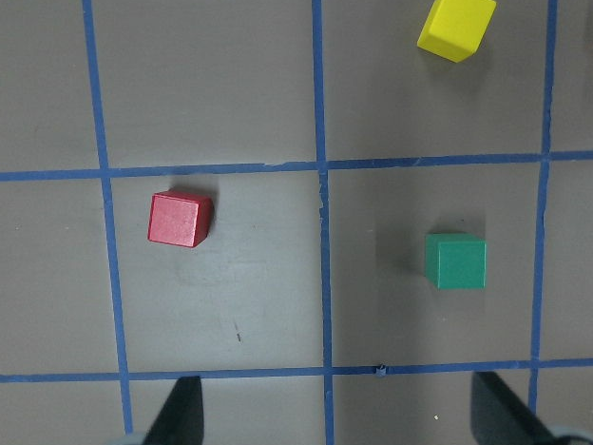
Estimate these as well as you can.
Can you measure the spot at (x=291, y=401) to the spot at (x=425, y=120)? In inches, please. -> They're about 14.0 inches apart.
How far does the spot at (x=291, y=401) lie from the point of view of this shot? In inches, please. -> Maybe 20.4 inches.
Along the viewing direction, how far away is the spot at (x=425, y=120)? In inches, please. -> 18.5 inches.
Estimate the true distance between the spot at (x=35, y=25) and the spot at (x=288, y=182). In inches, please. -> I'd say 12.3 inches.
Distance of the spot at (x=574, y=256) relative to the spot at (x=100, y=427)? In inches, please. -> About 23.1 inches apart.
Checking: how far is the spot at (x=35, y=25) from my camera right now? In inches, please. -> Approximately 18.3 inches.
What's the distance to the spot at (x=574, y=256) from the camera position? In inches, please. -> It's roughly 19.2 inches from the lens.
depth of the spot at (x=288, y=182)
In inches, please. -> The depth is 19.0 inches.
